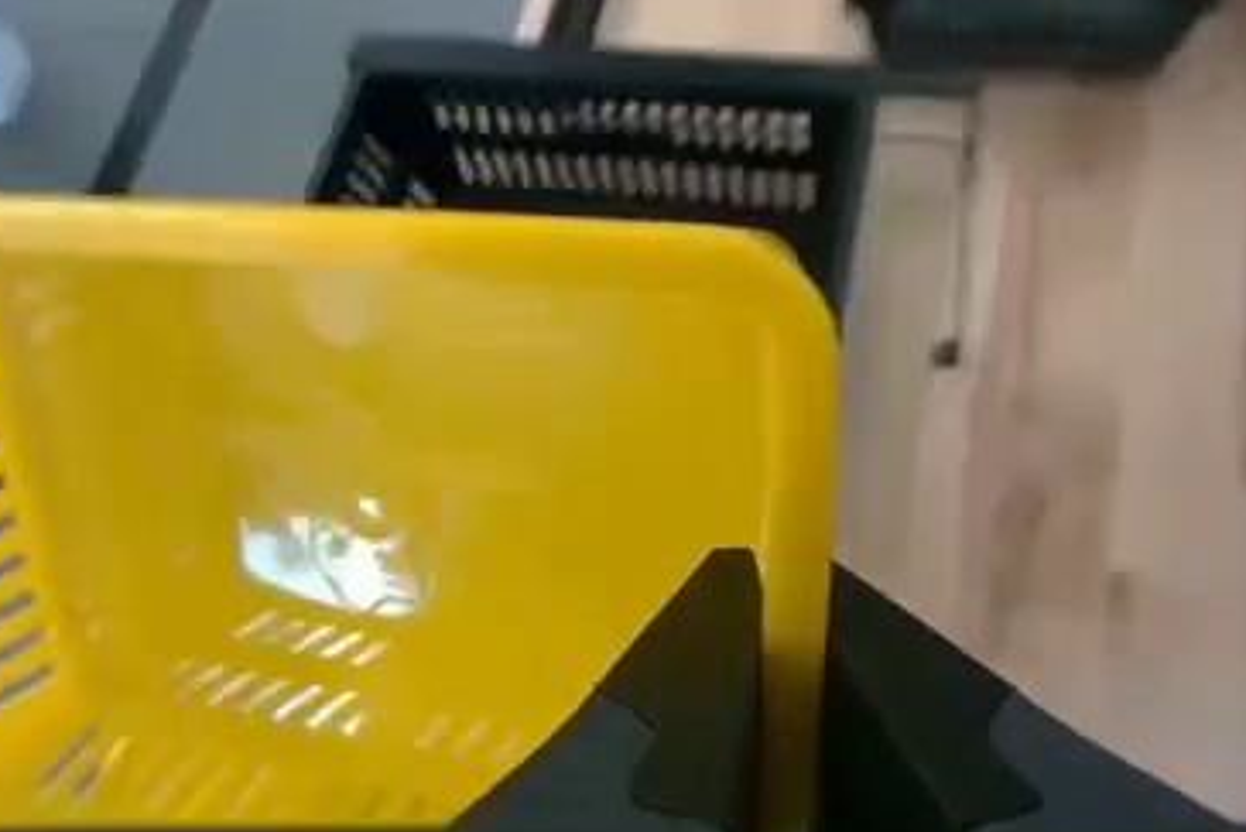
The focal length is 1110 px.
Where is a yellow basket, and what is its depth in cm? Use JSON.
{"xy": [124, 515], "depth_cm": 18.3}
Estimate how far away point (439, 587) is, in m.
0.174
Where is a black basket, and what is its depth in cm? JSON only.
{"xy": [491, 124], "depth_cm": 33.0}
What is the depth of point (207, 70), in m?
1.829
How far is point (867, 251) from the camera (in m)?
0.328
